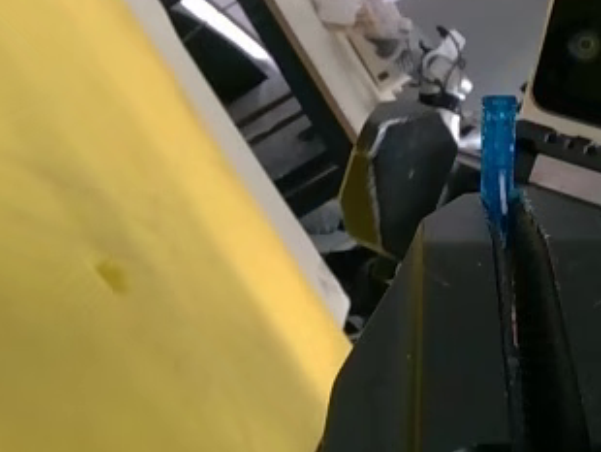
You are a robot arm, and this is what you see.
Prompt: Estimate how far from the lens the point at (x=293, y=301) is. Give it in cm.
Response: 58.8 cm

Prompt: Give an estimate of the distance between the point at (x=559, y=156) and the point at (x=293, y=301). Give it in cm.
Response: 40.3 cm

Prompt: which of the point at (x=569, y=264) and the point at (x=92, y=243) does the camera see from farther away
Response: The point at (x=92, y=243)

